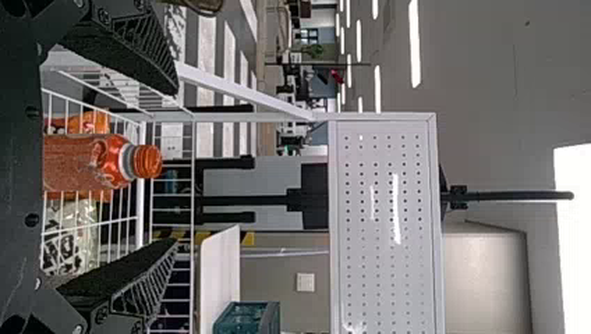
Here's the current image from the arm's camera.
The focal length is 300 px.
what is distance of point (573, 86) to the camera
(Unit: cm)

171.7

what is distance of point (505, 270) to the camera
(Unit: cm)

200.5

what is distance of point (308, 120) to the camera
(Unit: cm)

54.9

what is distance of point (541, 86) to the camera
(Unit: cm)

193.8

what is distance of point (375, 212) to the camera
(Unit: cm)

53.1

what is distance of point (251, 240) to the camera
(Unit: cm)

211.9

